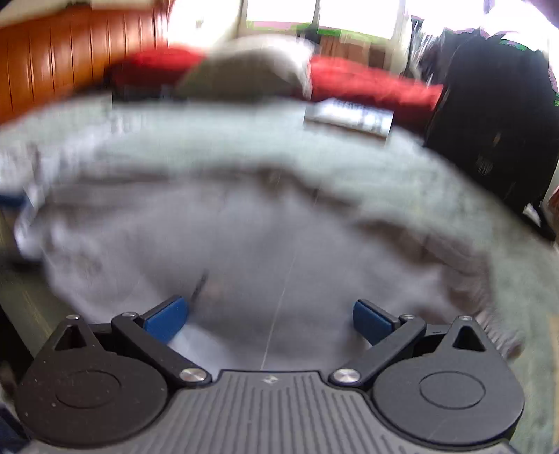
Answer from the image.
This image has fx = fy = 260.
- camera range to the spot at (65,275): 14 centimeters.
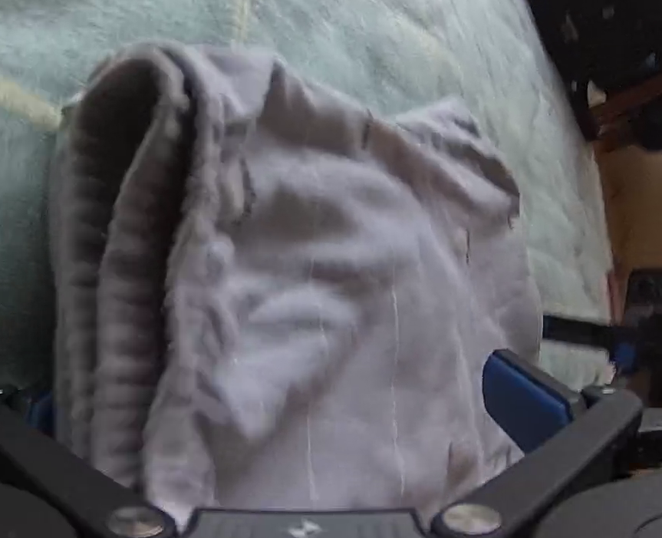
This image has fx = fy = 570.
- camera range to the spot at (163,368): 10 centimeters.
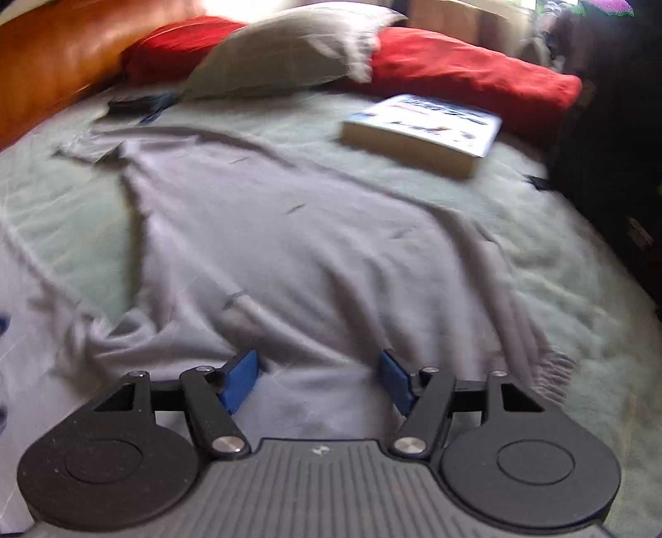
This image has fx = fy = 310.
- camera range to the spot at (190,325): 16 centimeters.
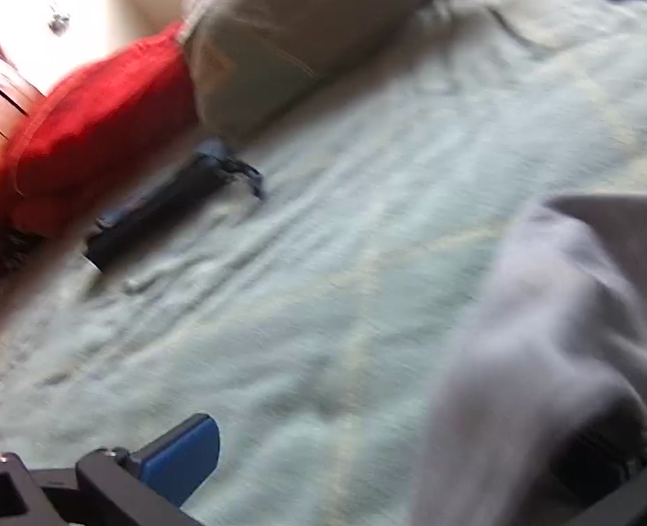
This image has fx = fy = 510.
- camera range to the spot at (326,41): 53 centimeters.
